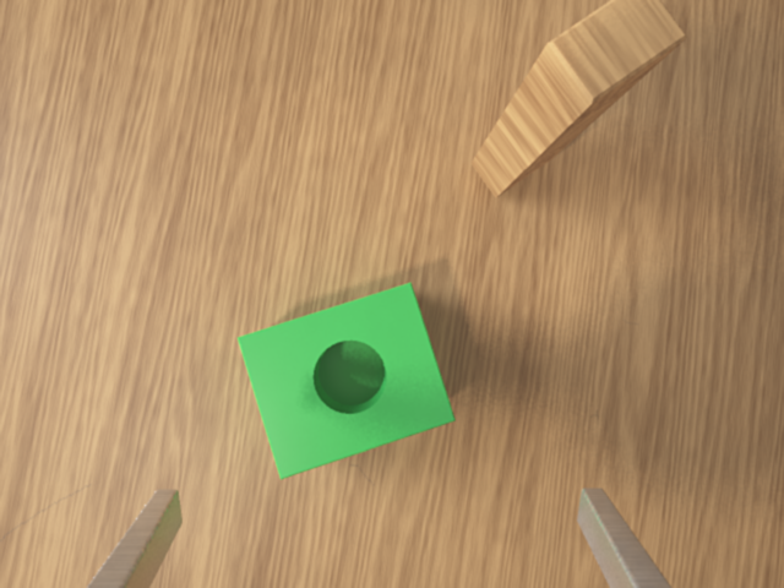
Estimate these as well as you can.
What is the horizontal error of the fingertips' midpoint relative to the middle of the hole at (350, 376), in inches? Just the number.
1.0
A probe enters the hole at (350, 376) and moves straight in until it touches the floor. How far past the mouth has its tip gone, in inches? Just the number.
0.8
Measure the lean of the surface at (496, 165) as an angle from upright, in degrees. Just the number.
0
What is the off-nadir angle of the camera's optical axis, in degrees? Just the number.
4
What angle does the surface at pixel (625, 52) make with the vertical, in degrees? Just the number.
90
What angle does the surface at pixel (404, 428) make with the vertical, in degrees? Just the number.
90
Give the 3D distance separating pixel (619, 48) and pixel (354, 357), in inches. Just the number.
5.1
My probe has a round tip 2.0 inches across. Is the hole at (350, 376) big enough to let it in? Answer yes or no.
No
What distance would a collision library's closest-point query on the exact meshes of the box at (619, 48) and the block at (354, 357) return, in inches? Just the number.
2.2
